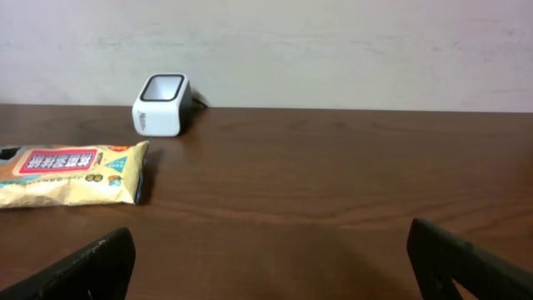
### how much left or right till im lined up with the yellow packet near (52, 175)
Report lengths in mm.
left by 268 millimeters

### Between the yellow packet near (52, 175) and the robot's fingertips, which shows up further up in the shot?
the yellow packet near (52, 175)

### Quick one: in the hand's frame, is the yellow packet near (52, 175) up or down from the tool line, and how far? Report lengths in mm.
down by 99 millimeters

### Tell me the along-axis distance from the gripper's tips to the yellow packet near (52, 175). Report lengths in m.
0.219 meters

